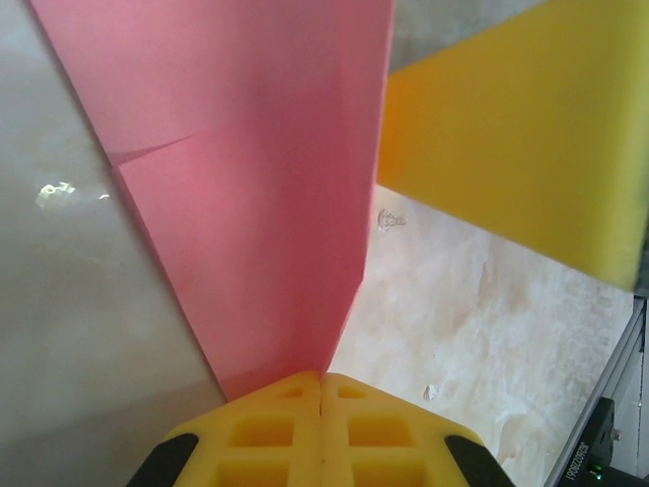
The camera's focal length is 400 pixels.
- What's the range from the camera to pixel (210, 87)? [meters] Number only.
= 0.080
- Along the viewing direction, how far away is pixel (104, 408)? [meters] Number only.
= 0.071
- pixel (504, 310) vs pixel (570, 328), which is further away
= pixel (570, 328)
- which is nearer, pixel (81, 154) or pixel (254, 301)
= pixel (81, 154)
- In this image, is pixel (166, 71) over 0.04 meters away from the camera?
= Yes.
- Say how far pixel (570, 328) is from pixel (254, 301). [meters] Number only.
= 0.272
